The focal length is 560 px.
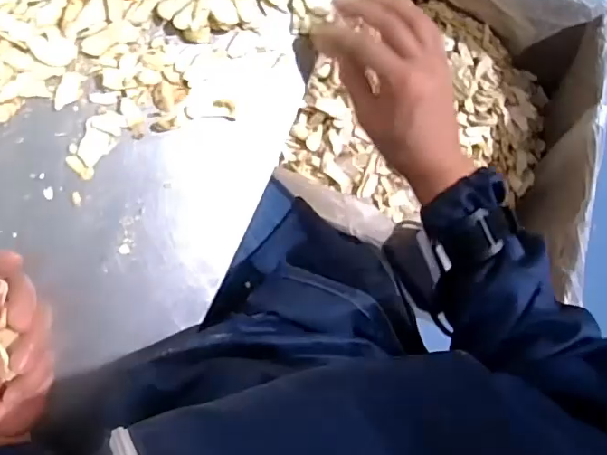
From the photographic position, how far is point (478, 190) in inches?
15.89

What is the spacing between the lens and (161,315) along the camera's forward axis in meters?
0.415

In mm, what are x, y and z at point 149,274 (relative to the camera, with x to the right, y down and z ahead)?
(-117, 36, 411)

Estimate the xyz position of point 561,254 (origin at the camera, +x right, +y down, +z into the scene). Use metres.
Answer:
(0.325, 0.032, 0.633)

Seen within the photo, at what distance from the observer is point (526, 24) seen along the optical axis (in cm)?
69.4

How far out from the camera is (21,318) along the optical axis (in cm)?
32.5

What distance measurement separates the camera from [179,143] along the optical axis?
1.350 feet

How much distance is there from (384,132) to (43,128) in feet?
0.854

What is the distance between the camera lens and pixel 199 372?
39.0 cm

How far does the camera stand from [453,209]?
405 mm

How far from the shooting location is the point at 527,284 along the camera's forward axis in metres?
0.386

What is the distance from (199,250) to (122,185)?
7.7 centimetres

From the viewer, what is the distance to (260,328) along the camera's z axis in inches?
16.50

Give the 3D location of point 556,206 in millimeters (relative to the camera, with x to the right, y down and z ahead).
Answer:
(354, -25, 707)
